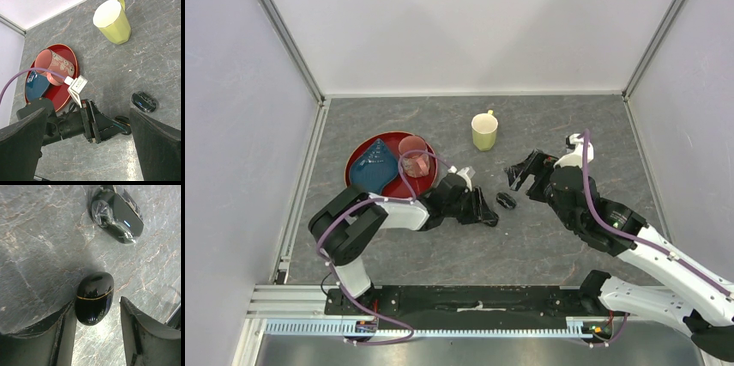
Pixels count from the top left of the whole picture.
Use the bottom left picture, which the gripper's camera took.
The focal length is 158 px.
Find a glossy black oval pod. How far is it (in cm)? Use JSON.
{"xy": [94, 297], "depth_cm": 12.9}
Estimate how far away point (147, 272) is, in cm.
23.8
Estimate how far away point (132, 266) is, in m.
0.207
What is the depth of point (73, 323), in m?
0.128
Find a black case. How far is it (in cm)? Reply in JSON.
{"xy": [117, 213], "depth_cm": 13.0}
